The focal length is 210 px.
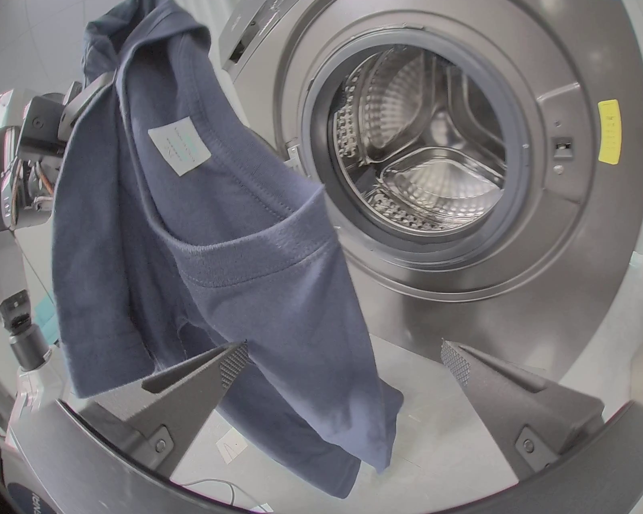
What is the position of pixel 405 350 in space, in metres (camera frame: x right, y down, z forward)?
(0.214, 0.250, 0.500)

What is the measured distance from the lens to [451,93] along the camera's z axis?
0.309 metres

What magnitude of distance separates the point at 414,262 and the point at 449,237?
7.1cm

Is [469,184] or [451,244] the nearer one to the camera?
[451,244]

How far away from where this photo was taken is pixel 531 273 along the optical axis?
175 mm

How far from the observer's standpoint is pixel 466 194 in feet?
1.384

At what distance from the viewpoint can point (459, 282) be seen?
0.868 ft

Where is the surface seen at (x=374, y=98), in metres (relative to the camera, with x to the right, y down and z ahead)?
(0.133, -0.413, 0.443)

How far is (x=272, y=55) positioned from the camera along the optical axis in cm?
23.7

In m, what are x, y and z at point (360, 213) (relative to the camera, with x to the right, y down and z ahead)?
(0.077, -0.085, 0.401)

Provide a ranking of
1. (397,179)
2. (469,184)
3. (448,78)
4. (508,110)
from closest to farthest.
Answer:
1. (508,110)
2. (448,78)
3. (469,184)
4. (397,179)

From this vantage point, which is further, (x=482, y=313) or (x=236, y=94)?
(x=236, y=94)

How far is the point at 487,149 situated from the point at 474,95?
0.397 feet

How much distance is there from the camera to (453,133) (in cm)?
36.7

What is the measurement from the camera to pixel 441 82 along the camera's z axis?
0.310 m

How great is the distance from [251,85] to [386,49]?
0.275m

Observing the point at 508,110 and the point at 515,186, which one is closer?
the point at 508,110

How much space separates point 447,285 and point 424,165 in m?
0.353

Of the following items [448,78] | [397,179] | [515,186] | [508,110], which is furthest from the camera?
[397,179]

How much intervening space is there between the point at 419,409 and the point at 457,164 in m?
0.572

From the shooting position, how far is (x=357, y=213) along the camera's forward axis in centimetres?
39.6

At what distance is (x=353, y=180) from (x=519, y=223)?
1.296ft

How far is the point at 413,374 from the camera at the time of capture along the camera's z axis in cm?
44.3
